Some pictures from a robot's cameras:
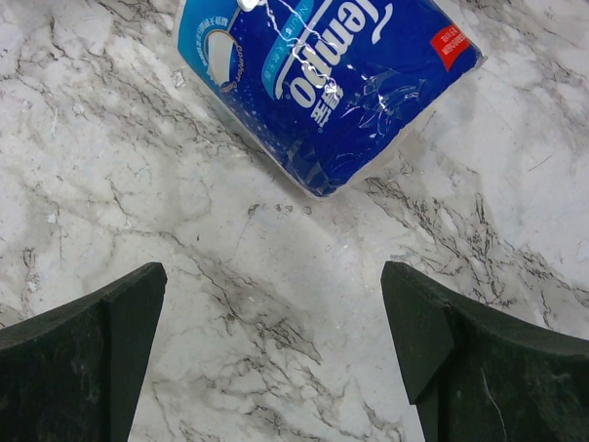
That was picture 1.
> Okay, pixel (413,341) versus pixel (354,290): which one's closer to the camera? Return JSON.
{"value": "pixel (413,341)"}
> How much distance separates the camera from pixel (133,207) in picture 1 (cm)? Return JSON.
{"value_cm": 25.0}
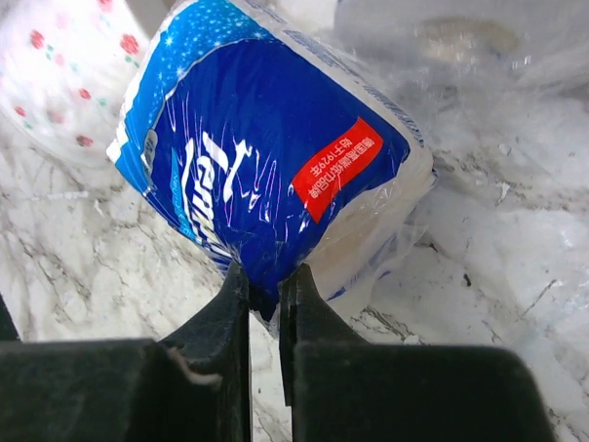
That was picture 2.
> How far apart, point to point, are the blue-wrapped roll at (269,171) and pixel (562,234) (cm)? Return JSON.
{"value_cm": 14.7}
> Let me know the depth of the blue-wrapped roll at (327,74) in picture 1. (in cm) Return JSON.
{"value_cm": 15.7}
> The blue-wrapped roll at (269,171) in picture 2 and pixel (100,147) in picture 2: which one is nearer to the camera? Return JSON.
{"value": "blue-wrapped roll at (269,171) in picture 2"}
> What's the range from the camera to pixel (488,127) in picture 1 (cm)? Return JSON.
{"value_cm": 26.1}
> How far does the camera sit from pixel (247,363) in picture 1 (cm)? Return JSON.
{"value_cm": 25.2}
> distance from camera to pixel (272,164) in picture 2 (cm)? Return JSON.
{"value_cm": 11.3}
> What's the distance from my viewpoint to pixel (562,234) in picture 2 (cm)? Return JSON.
{"value_cm": 17.7}
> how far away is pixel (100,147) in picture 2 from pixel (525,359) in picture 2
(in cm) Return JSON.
{"value_cm": 26.7}
